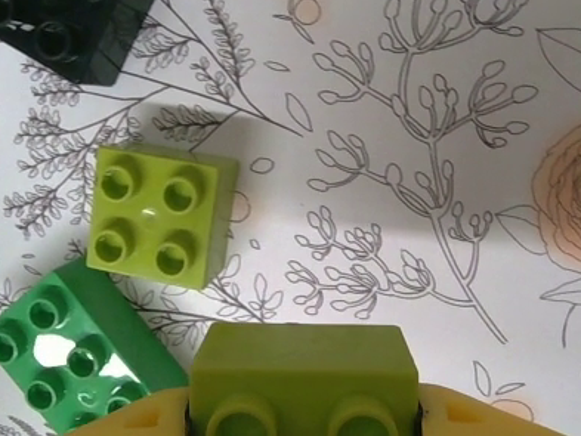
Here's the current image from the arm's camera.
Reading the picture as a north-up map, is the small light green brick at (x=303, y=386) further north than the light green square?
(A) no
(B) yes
A
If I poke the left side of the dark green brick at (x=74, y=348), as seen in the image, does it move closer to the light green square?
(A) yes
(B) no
A
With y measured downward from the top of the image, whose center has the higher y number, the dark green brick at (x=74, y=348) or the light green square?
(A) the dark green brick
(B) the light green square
A
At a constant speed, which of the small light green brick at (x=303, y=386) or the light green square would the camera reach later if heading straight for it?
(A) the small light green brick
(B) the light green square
B
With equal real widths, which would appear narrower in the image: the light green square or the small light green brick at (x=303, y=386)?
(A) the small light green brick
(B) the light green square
B
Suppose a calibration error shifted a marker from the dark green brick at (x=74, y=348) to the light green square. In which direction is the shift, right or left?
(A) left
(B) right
B
